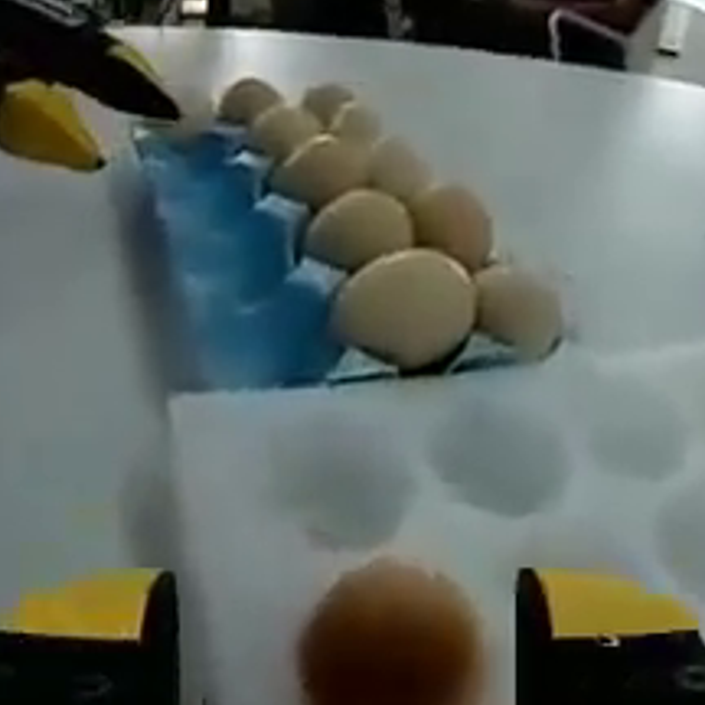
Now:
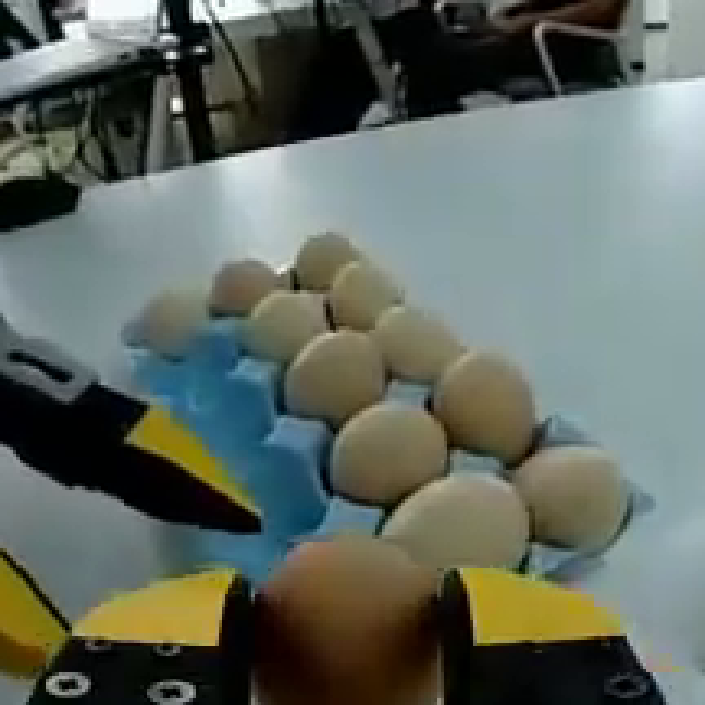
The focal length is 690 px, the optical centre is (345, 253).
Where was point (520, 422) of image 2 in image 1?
[479, 246]
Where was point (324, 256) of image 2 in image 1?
[327, 97]
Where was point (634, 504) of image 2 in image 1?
[569, 335]
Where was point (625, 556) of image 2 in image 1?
[551, 362]
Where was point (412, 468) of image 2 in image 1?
[379, 238]
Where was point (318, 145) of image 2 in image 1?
[330, 40]
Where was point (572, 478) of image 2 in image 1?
[519, 287]
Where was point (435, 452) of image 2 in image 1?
[402, 235]
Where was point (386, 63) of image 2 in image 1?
[400, 13]
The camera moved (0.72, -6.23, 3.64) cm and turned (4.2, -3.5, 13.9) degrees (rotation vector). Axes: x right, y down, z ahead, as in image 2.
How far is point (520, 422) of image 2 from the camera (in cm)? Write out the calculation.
Match in image 1: (479, 246)
Lens distortion: too large to triangulate
Depth ≈ 25.0 cm
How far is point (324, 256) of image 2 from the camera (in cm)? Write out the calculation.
Match in image 1: (327, 97)
Lens distortion: small
Without the rotation = (327, 97) rotated by (-4.2, 3.5, -13.9) degrees = (338, 153)
Disparity in y = 153 - 256 = -103 px
Pixels from centre = 153 - 253 = -100 px
Depth = (focal length · move down - pixels from centre · move ahead) / disparity = (690 · (-6.23) - (-100) · 3.64) / (-103) = (-4298.7 - (-364)) / (-103) = -3934.7 / (-103) = 38.2 cm
